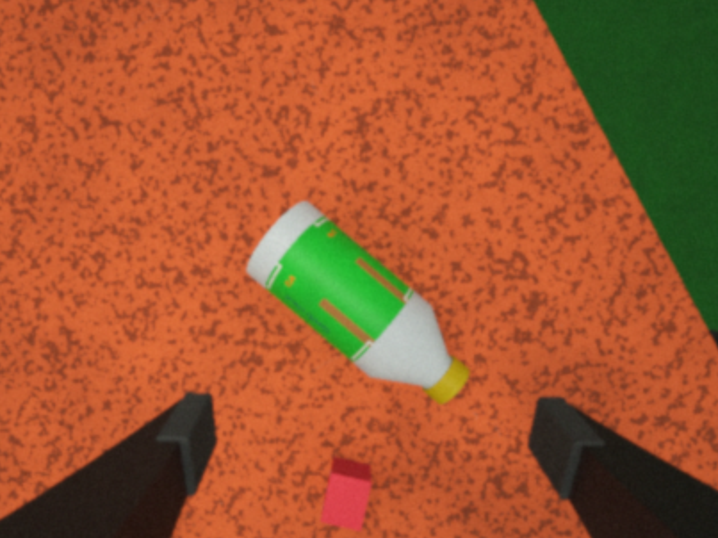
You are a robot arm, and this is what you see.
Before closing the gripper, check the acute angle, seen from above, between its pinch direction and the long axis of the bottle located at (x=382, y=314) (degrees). 39 degrees
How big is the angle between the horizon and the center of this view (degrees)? 86 degrees
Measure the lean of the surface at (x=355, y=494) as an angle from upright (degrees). 90 degrees
